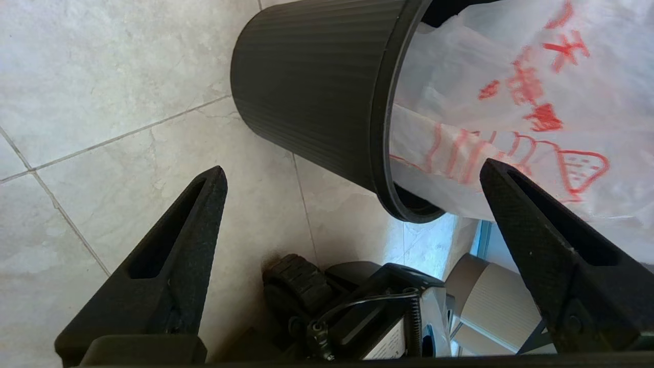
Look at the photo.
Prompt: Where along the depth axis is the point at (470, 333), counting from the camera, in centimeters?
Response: 118.8 centimeters

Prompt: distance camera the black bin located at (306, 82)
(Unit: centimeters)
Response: 30.2 centimeters

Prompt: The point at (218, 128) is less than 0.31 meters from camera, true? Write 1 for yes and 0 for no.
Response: 0

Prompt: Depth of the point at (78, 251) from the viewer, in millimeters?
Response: 364 millimeters

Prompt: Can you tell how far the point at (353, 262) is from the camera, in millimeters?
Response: 659 millimeters

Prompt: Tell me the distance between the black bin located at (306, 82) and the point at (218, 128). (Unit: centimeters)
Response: 17.8 centimeters

